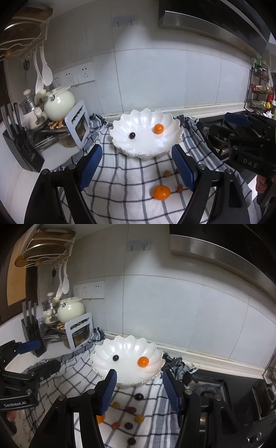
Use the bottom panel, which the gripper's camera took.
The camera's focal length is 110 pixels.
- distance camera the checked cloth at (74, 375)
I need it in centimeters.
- Roughly 35.7 cm.
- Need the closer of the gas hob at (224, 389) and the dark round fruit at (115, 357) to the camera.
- The gas hob.
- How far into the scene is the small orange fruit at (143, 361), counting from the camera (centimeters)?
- Roughly 41.8 cm.
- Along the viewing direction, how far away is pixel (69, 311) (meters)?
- Roughly 0.423 m.
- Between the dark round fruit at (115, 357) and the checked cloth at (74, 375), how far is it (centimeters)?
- Roughly 19.6 cm.
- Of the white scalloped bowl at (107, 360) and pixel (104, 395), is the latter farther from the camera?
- No.
